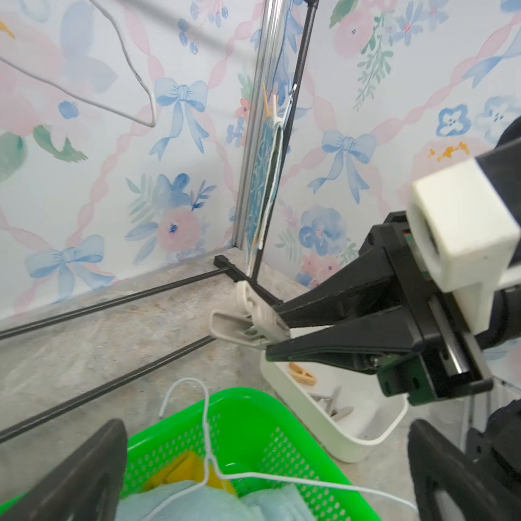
What is the forward (approach-axis) distance from the jaw tips to the green basket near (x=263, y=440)? Reply in plain English.
Answer:
Approximately 175 mm.
The green basket sideways from the fingers: how far? Reply in plain English.
Answer:
That's 13 mm to the left.
